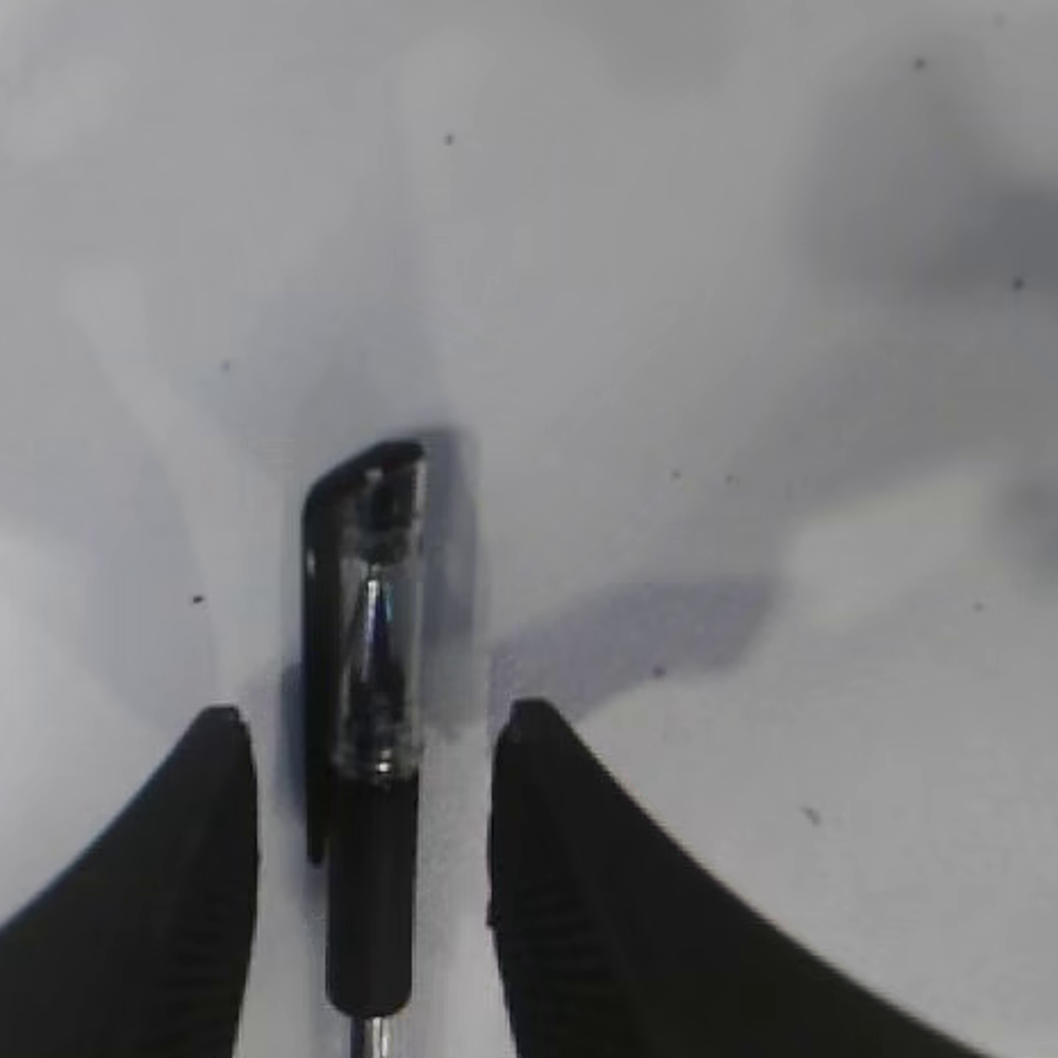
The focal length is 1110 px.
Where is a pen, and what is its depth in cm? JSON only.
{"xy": [367, 506], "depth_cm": 11.6}
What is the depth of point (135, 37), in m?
0.11
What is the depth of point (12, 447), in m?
0.12
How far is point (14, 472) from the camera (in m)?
0.12
